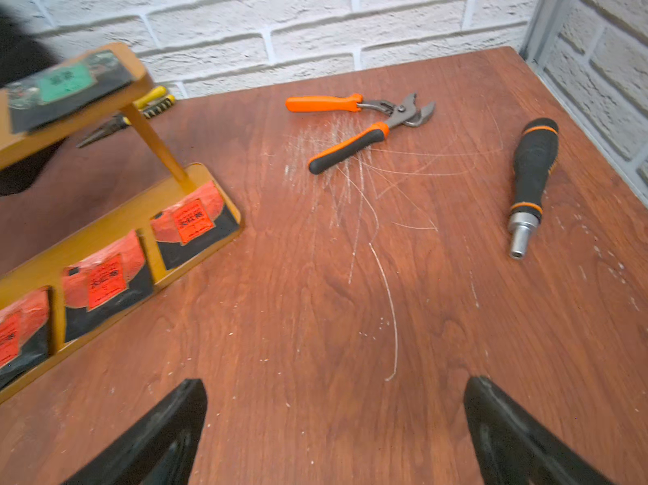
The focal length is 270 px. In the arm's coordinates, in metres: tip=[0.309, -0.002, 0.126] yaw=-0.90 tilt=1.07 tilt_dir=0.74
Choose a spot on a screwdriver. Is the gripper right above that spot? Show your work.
Screwdriver: at (537, 148)
Where the gripper would land: (357, 418)
Offset right in the image: about 0.190 m
Offset up in the image: about 0.215 m
Image right, in the arm's axes = (cos(yaw), sin(yaw)) = (cos(-0.90), sin(-0.90)) = (0.622, -0.783)
Image up, in the arm's axes = (-sin(yaw), cos(yaw)) = (0.783, 0.622)
Move = offset right * image right + offset up * image up = 0.190 * (0.622, -0.783) + 0.215 * (0.783, 0.622) = (0.287, -0.015) m
Goal = tip + move = (0.309, -0.002) + (0.287, -0.015) = (0.596, -0.017) m
Distance to move = sqrt(0.287^2 + (-0.015)^2) = 0.287 m
Lined up (within 0.02 m)? 0.287 >= 0.02, so no
